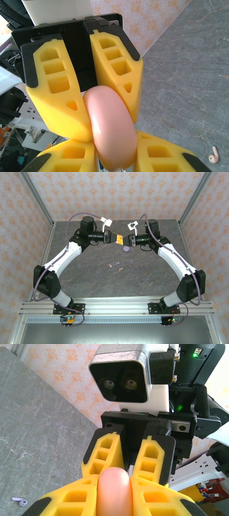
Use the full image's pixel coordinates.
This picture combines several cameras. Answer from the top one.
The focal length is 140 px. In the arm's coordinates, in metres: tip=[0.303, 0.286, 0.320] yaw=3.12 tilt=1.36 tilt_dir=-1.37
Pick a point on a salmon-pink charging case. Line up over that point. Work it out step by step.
Salmon-pink charging case: pixel (111, 125)
Going straight down, the gripper lands at: (116, 137)
Gap right in the image ~ 0.022 m, after correcting for the viewing angle (in raw pixels, the point is left of the landing spot)
Gap up in the image ~ -0.011 m, after correcting for the viewing angle (in raw pixels, the point is above the landing spot)
Image right, in the arm's axes = (cos(yaw), sin(yaw)) = (cos(3.12), sin(3.12)) = (-1.000, 0.022)
Image up, in the arm's axes = (-sin(yaw), cos(yaw)) = (-0.022, -1.000)
Move = gap right * image right + gap up * image up = 0.022 * (-1.000, 0.022) + (-0.011) * (-0.022, -1.000) = (-0.022, 0.011) m
Target = tip + move = (0.303, 0.286) + (-0.022, 0.011) = (0.281, 0.297) m
Length of the move = sqrt((-0.022)**2 + 0.011**2) = 0.025 m
Lined up to begin with (within 0.02 m)? 0.025 >= 0.02, so no
